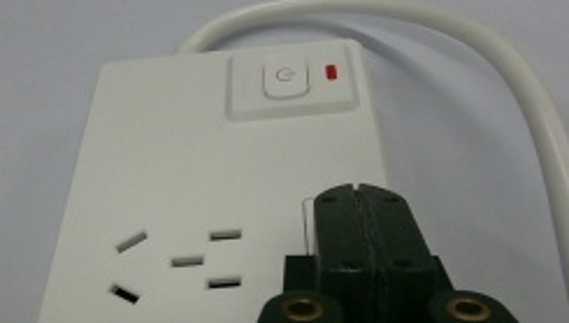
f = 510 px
camera depth of the spot at pixel <203, 310>: 0.11 meters
lens-to-spot at pixel <114, 3> distance: 0.23 meters
the spot at pixel <245, 31> or the spot at pixel <370, 210> in front: The spot at pixel <370, 210>
farther from lens, the spot at pixel <145, 3> or the spot at pixel <63, 252>: The spot at pixel <145, 3>
the spot at pixel <203, 310> → the spot at pixel <114, 3> length: 0.17 meters
depth at the spot at pixel <80, 191>: 0.14 meters
